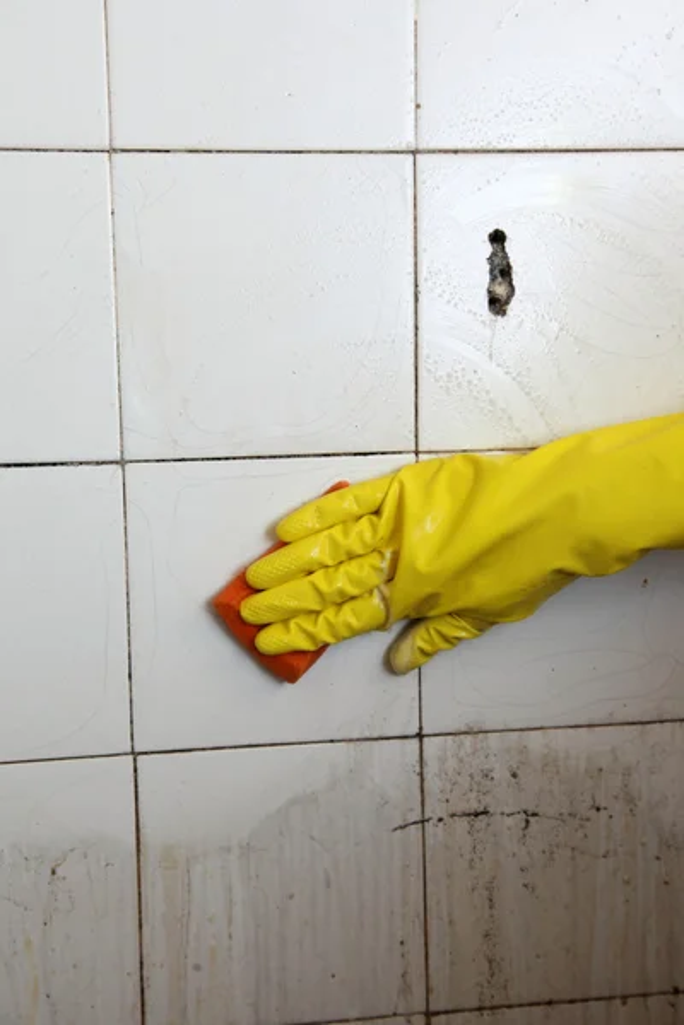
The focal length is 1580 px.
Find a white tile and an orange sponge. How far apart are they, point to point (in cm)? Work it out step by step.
White tile: pixel (265, 304), depth ≈ 82.7 cm
Orange sponge: pixel (248, 632), depth ≈ 82.6 cm
Difference across the image ≈ 17.2 cm
Depth difference = 82.7 - 82.6 = 0.1 cm
Distance = √(difference across the image² + depth difference²) = √(17.2² + 0.1²) = 17.2 cm
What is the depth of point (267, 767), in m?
0.85
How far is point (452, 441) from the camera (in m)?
0.85
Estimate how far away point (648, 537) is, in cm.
79.4
